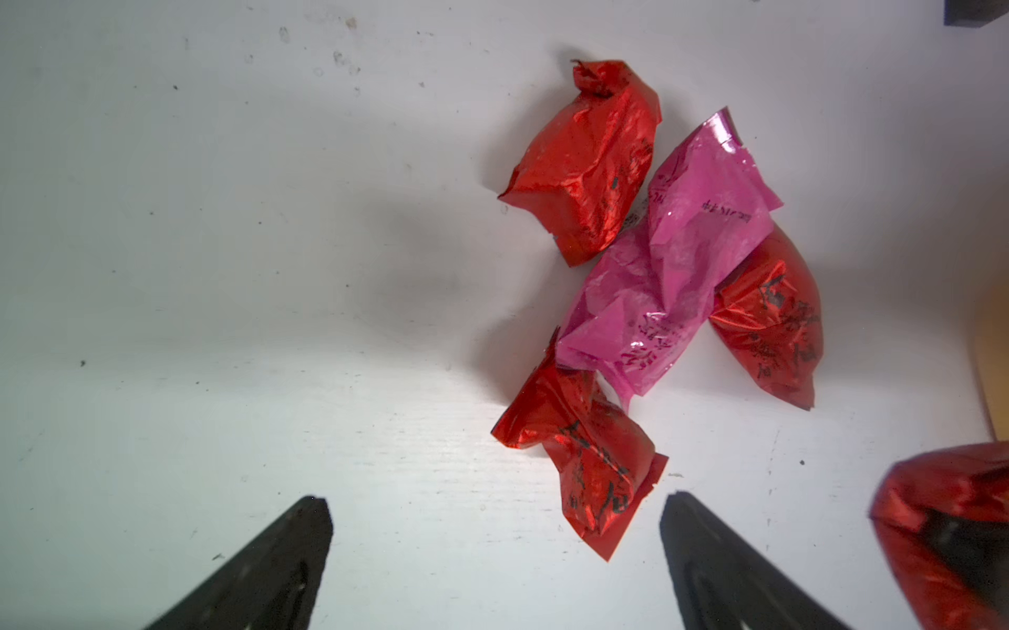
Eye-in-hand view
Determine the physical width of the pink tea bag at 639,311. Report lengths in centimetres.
4.7 centimetres
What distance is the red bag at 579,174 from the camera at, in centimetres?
14.4 centimetres
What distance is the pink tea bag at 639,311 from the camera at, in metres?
0.145 metres
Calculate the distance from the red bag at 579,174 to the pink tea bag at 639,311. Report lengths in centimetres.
5.8 centimetres
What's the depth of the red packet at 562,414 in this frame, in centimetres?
14.5 centimetres
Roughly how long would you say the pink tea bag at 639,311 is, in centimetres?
11.4 centimetres
